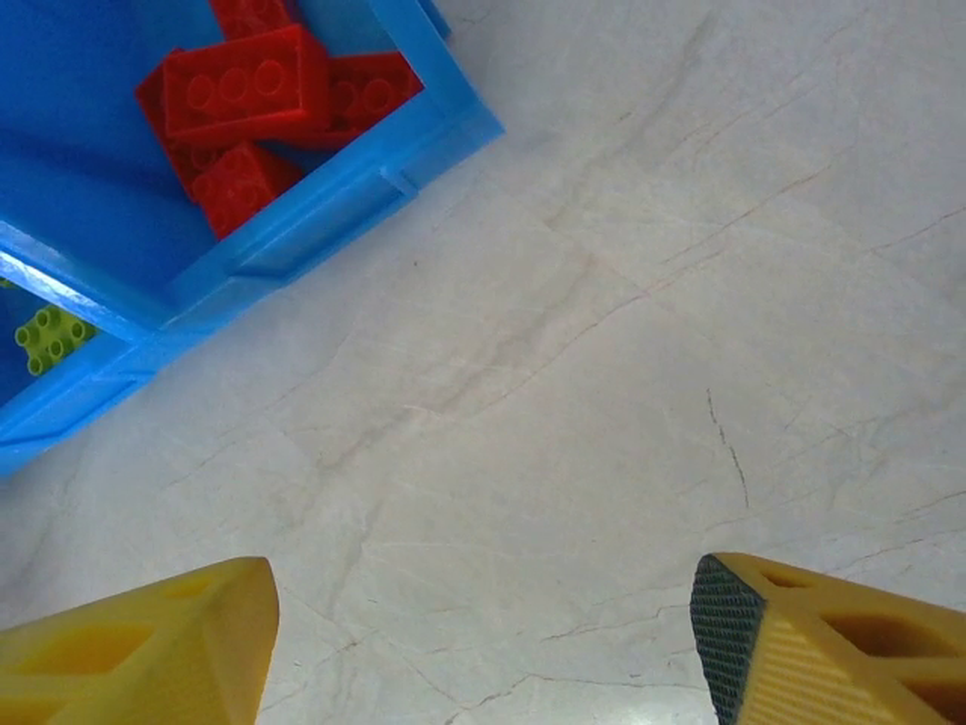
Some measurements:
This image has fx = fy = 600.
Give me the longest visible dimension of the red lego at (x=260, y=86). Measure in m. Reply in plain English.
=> Roughly 0.066m at its longest.
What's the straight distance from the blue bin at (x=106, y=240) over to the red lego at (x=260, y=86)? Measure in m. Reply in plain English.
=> Just about 0.080m.
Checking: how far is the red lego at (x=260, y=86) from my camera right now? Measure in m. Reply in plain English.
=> Maybe 0.221m.
